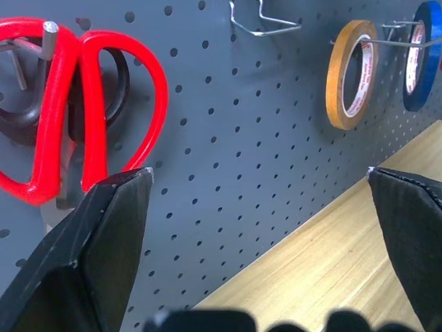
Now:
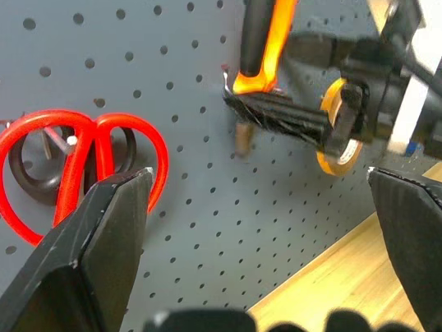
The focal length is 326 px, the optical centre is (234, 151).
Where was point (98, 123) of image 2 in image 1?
[84, 41]
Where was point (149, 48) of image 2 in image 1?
out of view
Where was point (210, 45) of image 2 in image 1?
out of view
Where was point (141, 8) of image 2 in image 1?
out of view
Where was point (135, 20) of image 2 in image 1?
out of view
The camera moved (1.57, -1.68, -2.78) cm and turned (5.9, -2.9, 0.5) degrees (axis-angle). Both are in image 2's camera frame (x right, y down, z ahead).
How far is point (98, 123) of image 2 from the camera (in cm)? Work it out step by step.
In image 1: (84, 41)
Lens distortion: small
Corrected for the turn = (84, 41) rotated by (-5.9, 2.9, -0.5) degrees = (107, 80)
Shift in y = 80 - 123 = -43 px
Pixels from centre = 80 - 151 = -71 px
Depth = (focal length * move down - pixels from centre * move ahead) / shift = (326 * (-1.68) - (-71) * (-2.78)) / (-43) = (-547.68 - 197.38) / (-43) = -745.06 / (-43) = 17.3 cm
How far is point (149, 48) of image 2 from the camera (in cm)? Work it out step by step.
In image 1: out of view, so can't triangulate
Depth: about 21.0 cm
